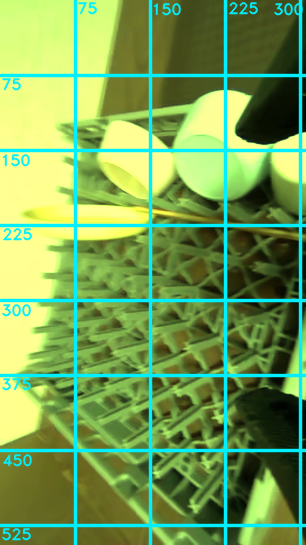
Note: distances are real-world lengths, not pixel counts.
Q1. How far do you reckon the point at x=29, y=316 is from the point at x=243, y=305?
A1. about 16.7 inches

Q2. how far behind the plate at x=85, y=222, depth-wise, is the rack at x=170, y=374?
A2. about 3.6 inches

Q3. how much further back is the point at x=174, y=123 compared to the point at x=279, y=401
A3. about 10.4 inches

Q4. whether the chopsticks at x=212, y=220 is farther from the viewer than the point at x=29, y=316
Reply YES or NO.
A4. NO

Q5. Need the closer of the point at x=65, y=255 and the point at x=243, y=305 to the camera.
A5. the point at x=243, y=305

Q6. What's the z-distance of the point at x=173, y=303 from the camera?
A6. about 16.2 inches

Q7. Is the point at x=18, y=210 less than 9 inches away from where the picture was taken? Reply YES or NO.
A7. NO

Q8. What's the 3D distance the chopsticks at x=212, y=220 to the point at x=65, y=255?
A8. about 12.6 inches

